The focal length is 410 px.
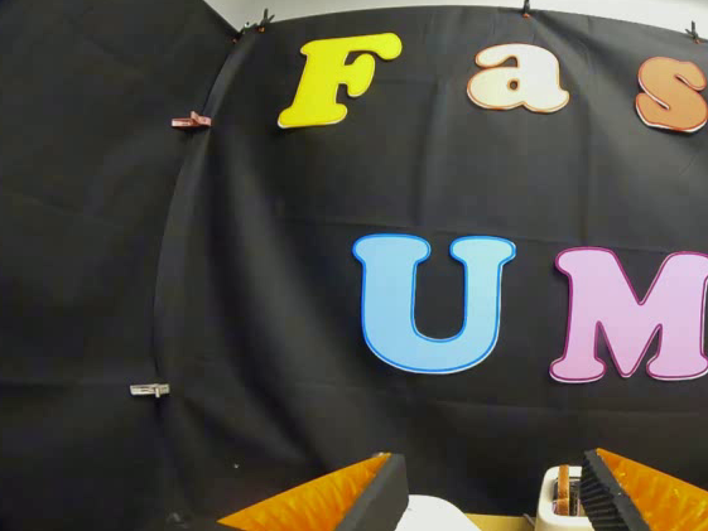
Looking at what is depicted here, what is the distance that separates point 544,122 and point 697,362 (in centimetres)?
66.5

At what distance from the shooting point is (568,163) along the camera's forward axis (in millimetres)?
716

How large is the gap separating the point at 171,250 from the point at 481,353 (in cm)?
78.2

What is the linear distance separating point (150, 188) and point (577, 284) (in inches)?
39.71

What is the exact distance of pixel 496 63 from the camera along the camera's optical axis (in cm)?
80.7

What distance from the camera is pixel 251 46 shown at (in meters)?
1.083

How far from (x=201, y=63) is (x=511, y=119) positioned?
89.9cm

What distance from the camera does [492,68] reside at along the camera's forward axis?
0.807 m

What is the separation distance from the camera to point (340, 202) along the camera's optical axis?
2.859 ft

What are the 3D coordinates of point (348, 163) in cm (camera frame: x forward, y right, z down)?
(88.2, -2.1, -25.6)

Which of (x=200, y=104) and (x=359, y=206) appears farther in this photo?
(x=200, y=104)

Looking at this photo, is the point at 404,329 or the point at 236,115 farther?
the point at 236,115

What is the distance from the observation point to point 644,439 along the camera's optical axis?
0.570 metres

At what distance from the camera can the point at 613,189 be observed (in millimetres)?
674

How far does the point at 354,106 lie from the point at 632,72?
2.224ft

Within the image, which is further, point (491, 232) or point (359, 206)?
point (359, 206)

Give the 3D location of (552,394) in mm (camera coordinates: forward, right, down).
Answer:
(660, 361, 283)

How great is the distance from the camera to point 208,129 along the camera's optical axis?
103.3cm

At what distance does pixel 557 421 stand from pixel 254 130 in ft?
3.427

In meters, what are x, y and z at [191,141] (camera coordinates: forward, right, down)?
(1.019, -0.478, -0.374)

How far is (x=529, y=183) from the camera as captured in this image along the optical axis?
0.739m
